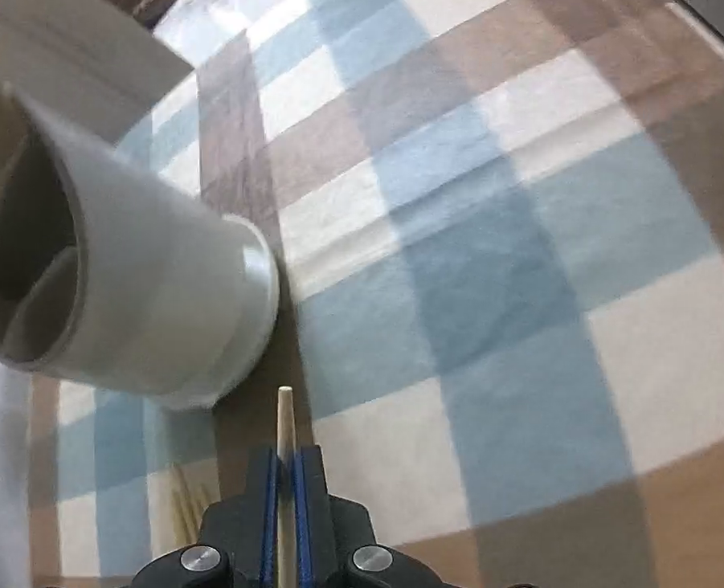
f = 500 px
depth at the spot at column 380, row 104: 271 mm.
range offset the spot at column 379, row 263 behind the holder at column 113, row 272: 62 mm.
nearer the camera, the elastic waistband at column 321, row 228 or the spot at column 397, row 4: Not found.
